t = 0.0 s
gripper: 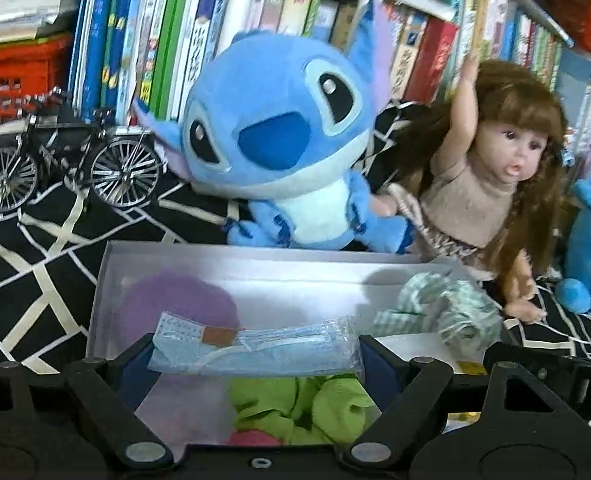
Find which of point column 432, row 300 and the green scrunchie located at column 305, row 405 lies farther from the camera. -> Point column 432, row 300
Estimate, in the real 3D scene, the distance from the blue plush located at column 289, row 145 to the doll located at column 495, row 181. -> 21.2 cm
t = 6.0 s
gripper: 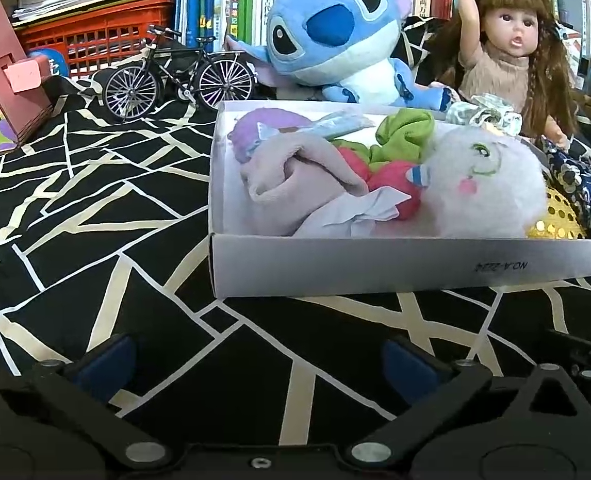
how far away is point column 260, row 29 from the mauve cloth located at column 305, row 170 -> 35.9 cm
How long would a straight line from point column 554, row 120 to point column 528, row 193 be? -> 29.0 cm
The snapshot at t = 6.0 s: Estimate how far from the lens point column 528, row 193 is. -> 19.2 cm
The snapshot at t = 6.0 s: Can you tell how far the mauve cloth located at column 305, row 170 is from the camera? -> 18.3 cm
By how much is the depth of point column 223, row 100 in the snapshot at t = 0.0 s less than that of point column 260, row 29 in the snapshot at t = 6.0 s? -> 20.5 cm
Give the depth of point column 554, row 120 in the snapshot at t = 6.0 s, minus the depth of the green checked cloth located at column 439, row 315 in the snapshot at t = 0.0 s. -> 14.0 cm
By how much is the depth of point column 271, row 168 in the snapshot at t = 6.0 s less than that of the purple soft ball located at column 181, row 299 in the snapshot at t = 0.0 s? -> 4.4 cm
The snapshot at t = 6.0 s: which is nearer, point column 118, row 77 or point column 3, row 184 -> Point column 3, row 184
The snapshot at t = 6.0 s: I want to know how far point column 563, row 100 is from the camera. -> 36.3 cm
